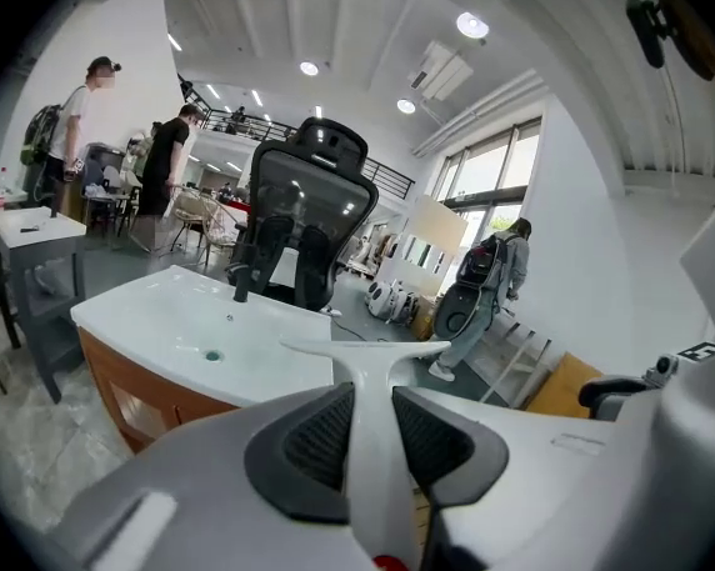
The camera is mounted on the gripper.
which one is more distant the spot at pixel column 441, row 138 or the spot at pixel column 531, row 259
the spot at pixel column 441, row 138
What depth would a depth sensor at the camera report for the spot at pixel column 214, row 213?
156 centimeters
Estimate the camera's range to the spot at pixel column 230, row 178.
520 centimeters
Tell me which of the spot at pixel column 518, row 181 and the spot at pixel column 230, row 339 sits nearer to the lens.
the spot at pixel column 230, row 339
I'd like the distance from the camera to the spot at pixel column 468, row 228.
347 centimeters
